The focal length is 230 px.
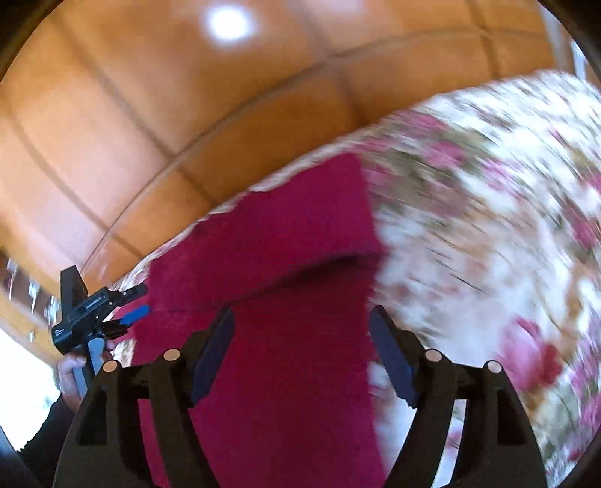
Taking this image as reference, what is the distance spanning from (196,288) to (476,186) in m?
0.371

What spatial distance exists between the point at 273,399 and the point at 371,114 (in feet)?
1.575

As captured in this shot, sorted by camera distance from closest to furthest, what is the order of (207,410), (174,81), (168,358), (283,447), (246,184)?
(168,358) < (283,447) < (207,410) < (174,81) < (246,184)

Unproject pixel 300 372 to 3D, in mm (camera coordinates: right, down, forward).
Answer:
(1, 97, 169)

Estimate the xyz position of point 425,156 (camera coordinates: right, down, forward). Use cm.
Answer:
(16.0, -12.1, 24.5)

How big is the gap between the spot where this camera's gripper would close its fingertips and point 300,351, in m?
0.069

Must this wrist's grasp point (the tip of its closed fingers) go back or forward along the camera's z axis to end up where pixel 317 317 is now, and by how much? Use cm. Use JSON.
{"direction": "forward", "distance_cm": 6.6}

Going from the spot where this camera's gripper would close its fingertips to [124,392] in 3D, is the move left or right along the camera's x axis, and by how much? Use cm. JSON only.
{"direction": "left", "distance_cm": 6.4}

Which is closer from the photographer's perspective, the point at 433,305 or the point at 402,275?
the point at 433,305

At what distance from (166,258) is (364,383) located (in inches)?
15.35

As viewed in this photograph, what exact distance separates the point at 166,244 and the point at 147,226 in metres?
0.119

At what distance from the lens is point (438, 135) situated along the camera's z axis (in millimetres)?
251

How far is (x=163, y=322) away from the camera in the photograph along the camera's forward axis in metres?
0.309

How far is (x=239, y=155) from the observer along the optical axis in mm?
441

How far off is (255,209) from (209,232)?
0.093 m

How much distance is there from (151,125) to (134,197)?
213mm

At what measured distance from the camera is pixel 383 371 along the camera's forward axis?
140 mm

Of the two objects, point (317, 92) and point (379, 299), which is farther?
point (317, 92)

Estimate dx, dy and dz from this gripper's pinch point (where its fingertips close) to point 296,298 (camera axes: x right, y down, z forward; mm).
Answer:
(-4, 8, 88)

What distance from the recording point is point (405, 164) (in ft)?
0.834

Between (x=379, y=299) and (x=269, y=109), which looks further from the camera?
(x=269, y=109)

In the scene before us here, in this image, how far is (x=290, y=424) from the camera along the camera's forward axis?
0.469ft

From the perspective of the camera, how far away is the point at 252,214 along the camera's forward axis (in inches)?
11.99

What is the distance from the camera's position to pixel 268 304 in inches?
9.02

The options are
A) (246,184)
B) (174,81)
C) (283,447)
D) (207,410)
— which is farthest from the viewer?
(246,184)

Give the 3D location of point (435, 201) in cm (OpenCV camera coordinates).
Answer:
(14.1, -5.2, 20.6)

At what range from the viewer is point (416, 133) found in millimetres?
274
